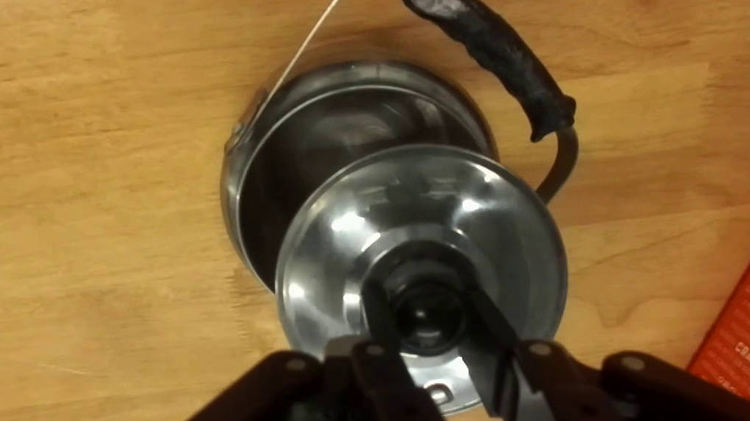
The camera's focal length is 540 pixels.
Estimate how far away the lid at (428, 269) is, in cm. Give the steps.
Physical size: about 9.6 cm
Edges: (297, 212), (557, 325)
Size in the image = sqrt((557 - 297)^2 + (325 - 212)^2) = 283 px
Depth = focal length * physical size / size in the image = 540 * 9.6 / 283 = 18.3 cm
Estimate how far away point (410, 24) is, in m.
0.24
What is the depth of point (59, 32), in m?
0.23
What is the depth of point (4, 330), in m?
0.30
